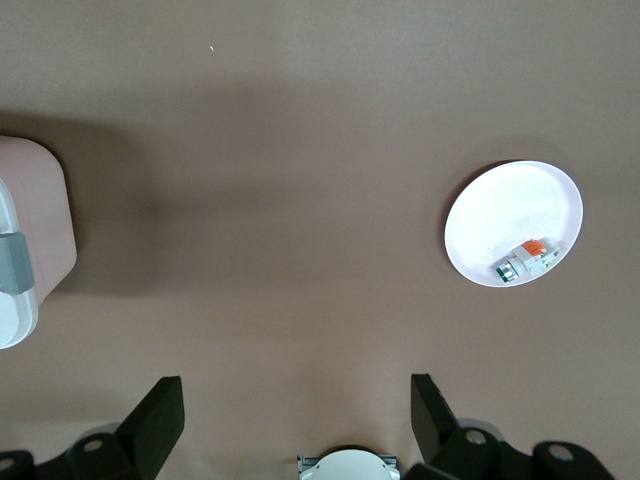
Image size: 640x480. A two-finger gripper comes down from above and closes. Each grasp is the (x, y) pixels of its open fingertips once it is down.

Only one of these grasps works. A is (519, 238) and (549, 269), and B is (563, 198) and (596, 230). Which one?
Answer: A

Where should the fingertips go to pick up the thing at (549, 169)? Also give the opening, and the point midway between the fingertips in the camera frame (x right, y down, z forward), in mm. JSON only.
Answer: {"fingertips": [[454, 275], [470, 259]], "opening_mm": 33, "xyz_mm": [204, 38, 562]}

